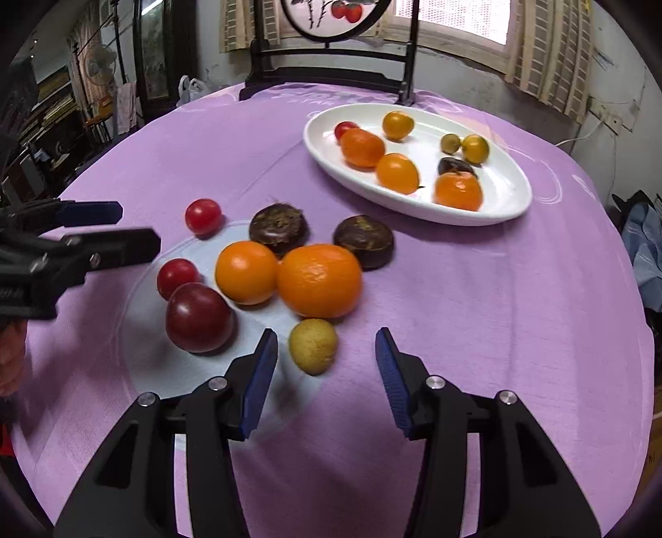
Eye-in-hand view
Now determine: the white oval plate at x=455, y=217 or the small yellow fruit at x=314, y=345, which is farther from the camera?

the white oval plate

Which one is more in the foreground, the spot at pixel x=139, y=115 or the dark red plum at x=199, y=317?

the dark red plum at x=199, y=317

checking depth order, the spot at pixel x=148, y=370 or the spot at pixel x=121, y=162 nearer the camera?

the spot at pixel x=148, y=370

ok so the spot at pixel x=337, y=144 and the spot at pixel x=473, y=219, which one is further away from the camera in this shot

the spot at pixel x=337, y=144

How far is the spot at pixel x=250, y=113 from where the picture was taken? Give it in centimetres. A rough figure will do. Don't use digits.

thirty-five centimetres

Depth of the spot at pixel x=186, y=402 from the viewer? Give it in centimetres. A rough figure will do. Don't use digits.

six centimetres

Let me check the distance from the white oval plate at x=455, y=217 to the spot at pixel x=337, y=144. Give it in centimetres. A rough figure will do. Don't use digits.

sixteen centimetres

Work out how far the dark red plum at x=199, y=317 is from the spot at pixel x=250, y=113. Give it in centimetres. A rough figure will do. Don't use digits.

thirty-eight centimetres

